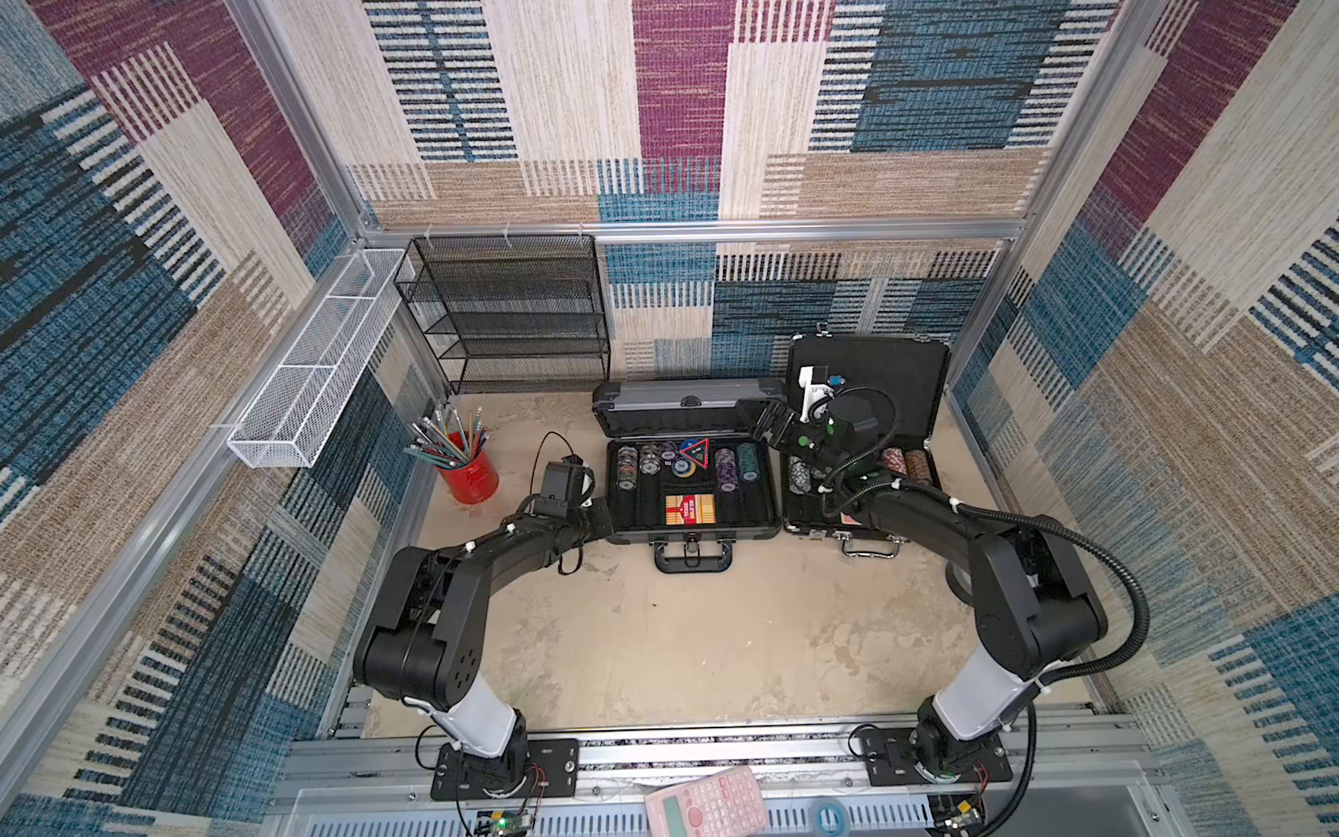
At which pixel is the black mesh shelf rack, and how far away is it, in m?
(501, 314), 1.121 m
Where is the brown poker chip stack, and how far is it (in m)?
(919, 476), 1.013 m
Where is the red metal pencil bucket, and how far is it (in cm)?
(475, 481), 97.9 cm
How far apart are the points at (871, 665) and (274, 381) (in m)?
0.958
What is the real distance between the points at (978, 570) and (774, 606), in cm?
45.2
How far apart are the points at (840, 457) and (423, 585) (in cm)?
52.7
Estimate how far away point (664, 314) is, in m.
1.134
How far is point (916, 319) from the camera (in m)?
1.146
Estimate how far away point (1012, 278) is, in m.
1.027
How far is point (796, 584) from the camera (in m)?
0.926
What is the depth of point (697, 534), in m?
0.935
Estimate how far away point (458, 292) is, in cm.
107.2
